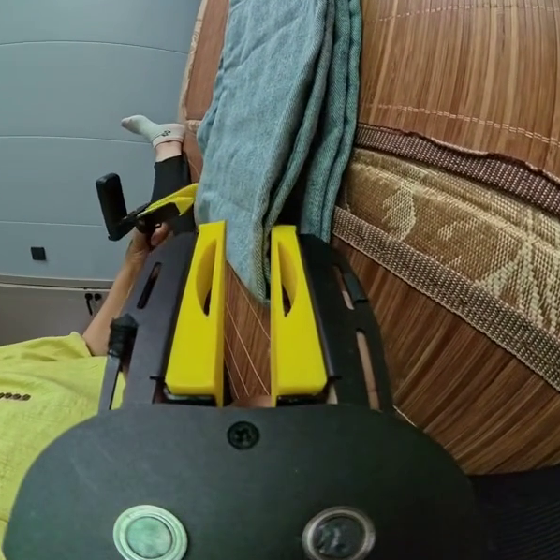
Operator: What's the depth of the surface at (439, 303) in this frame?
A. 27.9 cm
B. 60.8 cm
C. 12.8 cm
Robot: C. 12.8 cm
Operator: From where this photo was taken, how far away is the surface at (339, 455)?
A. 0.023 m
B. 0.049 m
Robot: B. 0.049 m
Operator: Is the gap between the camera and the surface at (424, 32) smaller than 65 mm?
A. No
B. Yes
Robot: A. No
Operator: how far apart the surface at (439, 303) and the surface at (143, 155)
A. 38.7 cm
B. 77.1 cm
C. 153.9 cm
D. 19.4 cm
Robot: C. 153.9 cm
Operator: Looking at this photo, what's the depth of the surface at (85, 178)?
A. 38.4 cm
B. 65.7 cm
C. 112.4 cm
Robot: C. 112.4 cm
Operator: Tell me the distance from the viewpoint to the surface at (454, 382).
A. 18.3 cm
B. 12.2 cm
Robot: B. 12.2 cm
